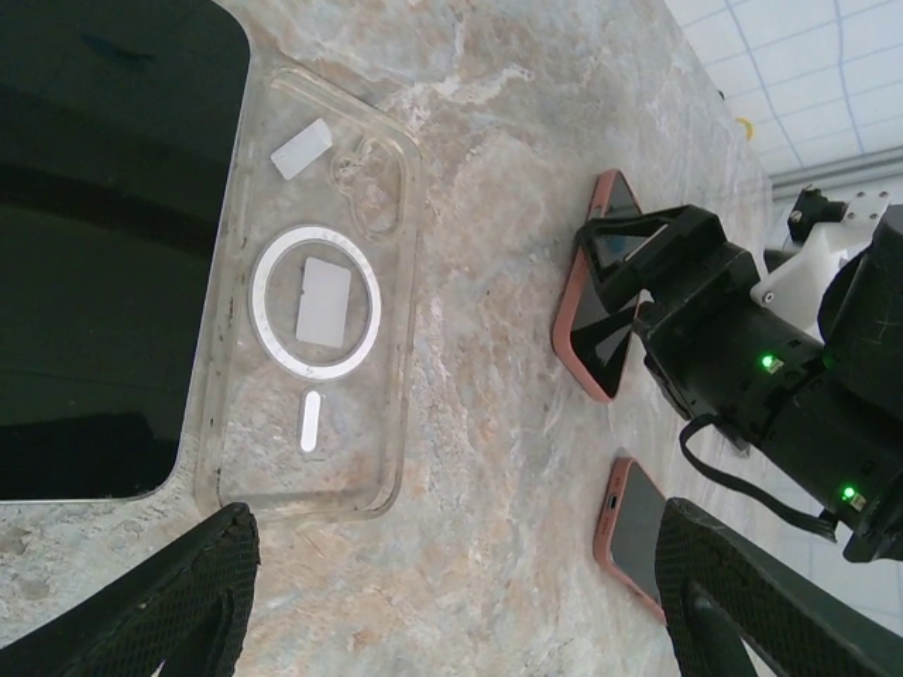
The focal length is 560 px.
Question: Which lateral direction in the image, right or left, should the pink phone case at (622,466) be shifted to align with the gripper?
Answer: Left.

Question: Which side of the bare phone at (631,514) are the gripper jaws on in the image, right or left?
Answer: Left.

